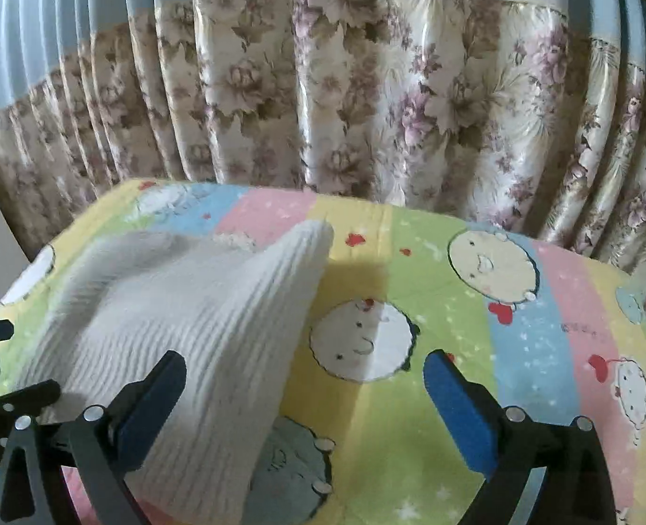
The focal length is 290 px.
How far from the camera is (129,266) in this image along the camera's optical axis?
0.712 ft

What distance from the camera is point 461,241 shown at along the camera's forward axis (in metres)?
0.36

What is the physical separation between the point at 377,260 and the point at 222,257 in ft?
0.56

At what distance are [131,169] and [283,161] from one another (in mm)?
438

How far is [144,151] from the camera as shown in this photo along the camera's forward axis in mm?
659

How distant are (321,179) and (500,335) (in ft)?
1.63

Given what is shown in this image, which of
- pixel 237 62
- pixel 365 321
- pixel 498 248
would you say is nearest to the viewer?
pixel 365 321

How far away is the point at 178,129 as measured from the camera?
24.44 inches

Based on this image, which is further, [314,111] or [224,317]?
[314,111]

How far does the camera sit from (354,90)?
0.53 meters

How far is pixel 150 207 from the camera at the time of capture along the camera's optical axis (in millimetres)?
420

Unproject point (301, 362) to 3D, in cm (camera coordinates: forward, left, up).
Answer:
(23.7, 1.7, -8.4)

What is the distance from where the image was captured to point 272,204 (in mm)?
417

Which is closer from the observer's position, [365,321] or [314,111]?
[365,321]

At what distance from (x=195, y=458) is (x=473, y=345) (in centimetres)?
24.8

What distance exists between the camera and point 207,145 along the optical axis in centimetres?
68.5

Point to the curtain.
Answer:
[349, 88]

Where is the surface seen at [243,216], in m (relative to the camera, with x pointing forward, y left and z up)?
(0.396, 0.111, 0.066)
